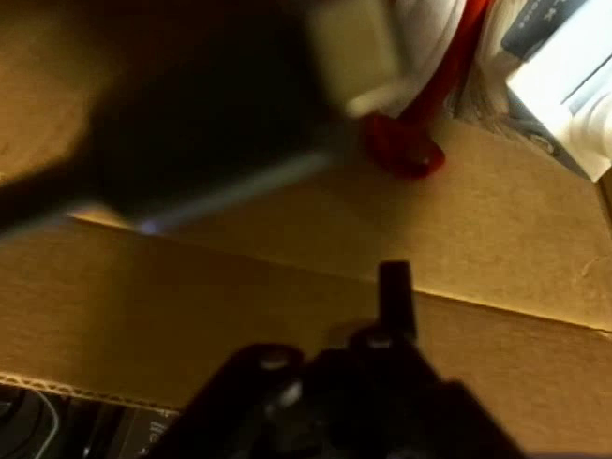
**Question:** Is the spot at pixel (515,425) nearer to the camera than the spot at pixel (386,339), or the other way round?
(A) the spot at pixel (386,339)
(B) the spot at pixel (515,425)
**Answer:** (A) the spot at pixel (386,339)

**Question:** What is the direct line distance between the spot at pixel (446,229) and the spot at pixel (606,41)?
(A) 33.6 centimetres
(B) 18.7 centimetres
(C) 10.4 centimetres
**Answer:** (C) 10.4 centimetres

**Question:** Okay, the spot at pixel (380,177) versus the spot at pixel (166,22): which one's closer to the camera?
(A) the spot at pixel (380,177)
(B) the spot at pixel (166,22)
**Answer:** (A) the spot at pixel (380,177)

